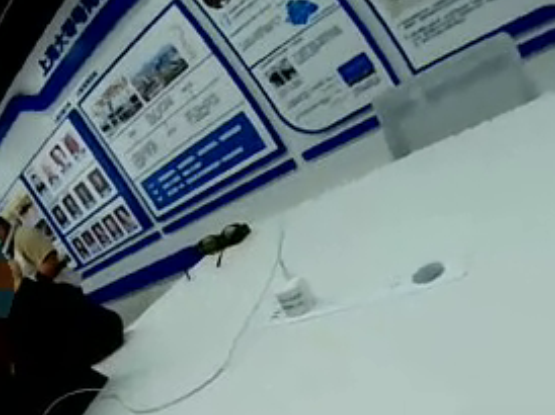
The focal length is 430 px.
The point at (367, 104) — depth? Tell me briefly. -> About 2.12 m.
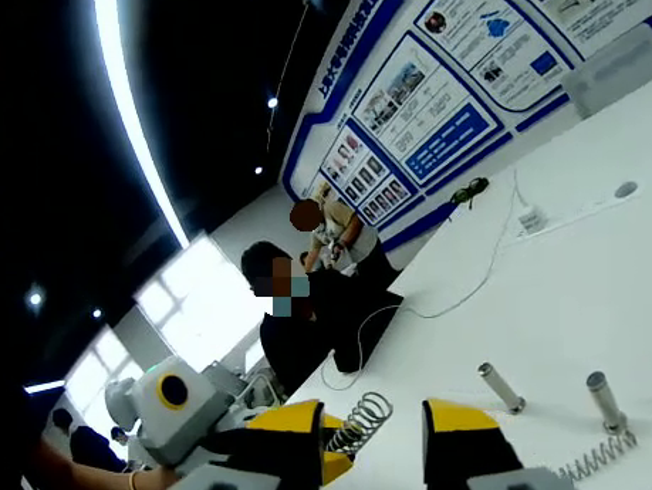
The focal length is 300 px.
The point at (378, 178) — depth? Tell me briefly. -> About 3.27 m.
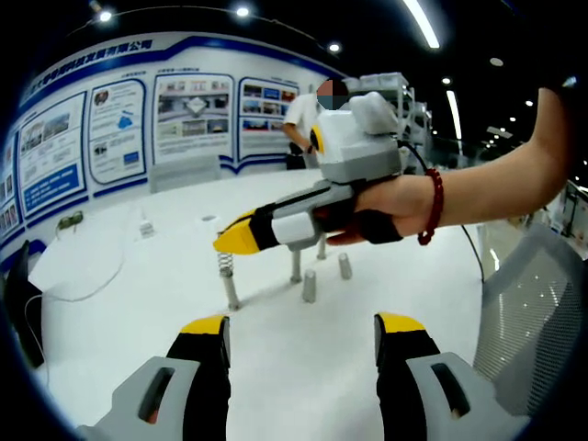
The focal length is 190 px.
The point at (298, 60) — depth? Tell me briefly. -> About 2.17 m.
